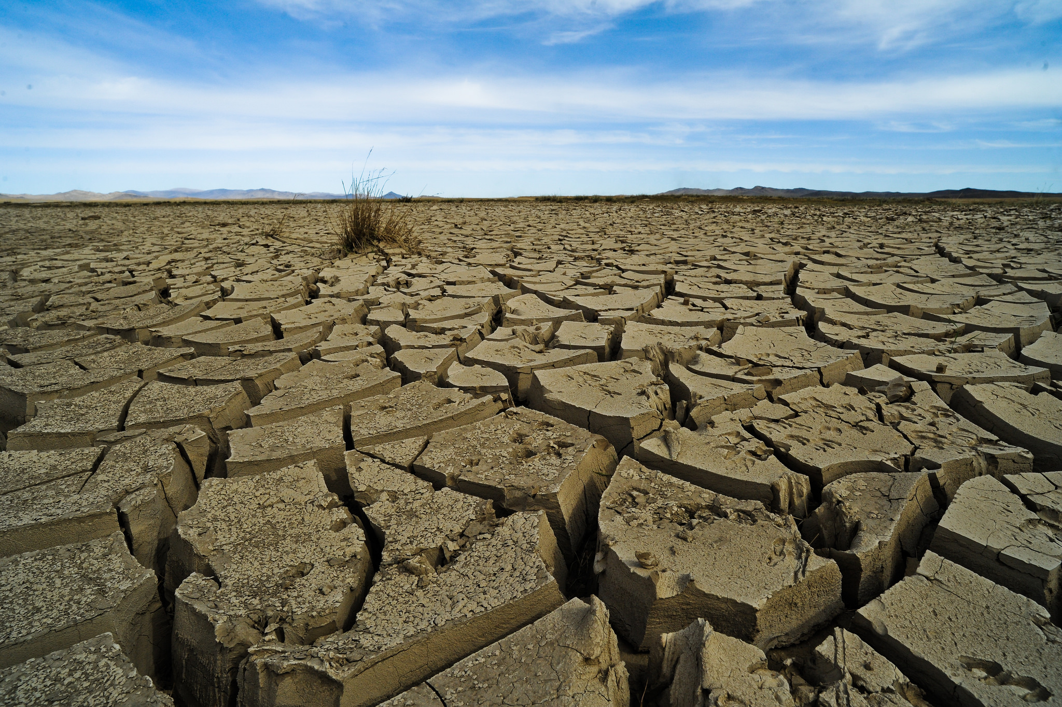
Compare the surface at (x=11, y=595) with the surface at (x=928, y=483): which one is closer to the camera? The surface at (x=11, y=595)
How long would a straight line from the dried soil chunk near (x=705, y=563) to the surface at (x=255, y=506) be? 52.1 centimetres
How distant is the surface at (x=928, y=483) from the surface at (x=11, y=595)? 101.2 centimetres
the depth at the dried soil chunk near (x=705, y=563)? 66.9 centimetres
